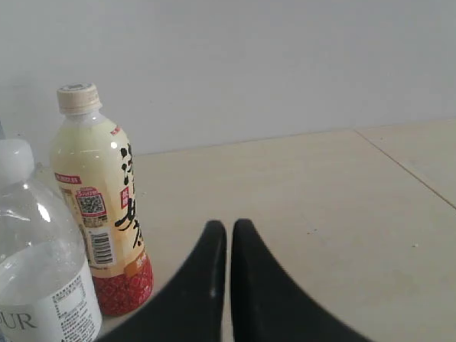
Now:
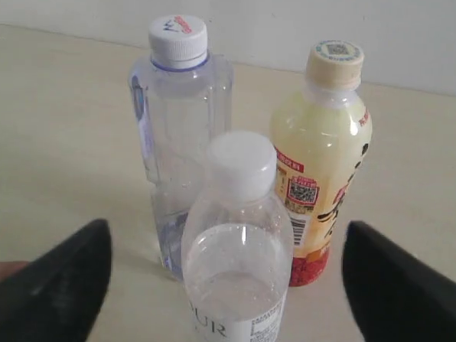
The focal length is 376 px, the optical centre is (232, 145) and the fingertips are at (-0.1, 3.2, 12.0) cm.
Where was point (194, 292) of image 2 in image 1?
out of view
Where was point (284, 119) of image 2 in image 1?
[56, 150]
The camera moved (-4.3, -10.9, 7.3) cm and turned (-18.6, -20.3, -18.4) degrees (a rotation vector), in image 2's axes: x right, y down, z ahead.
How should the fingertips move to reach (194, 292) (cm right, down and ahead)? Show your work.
Match in image 1: out of view, so can't triangulate
Depth by eye ~ 19.8 cm
Right of the camera = (x - centre x) * depth / focal length = (194 - 232) * 19.8 / 376 = -2.0 cm
Down from the camera = (y - centre y) * depth / focal length = (292 - 145) * 19.8 / 376 = 7.7 cm
From the fingertips = (right, down, depth) - fingertips = (-2.0, 7.7, 19.8) - (-0.1, 3.2, 12.0) = (-1.9, 4.5, 7.8) cm
If I closed now, would that point be between the fingertips? no
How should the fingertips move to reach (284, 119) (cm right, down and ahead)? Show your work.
Match in image 1: (56, 150)
Lens distortion: small
Corrected for the turn = (56, 150) rotated by (18.6, 20.3, 18.4) degrees = (220, -5)
Disparity in y = -5 - 119 = -124 px
Pixels from centre = -5 - 145 = -150 px
Depth = (focal length * move down - pixels from centre * move ahead) / disparity = (376 * (-10.9) - (-150) * 7.3) / (-124) = (-4098.4 - (-1095)) / (-124) = -3003.4 / (-124) = 24.2 cm
Right of the camera = (x - centre x) * depth / focal length = (284 - 232) * 24.2 / 376 = 3.3 cm
Down from the camera = (y - centre y) * depth / focal length = (119 - 145) * 24.2 / 376 = -1.7 cm
From the fingertips = (right, down, depth) - fingertips = (3.3, -1.7, 24.2) - (-0.1, 3.2, 12.0) = (3.4, -4.9, 12.2) cm
If I closed now, would that point be between the fingertips? no
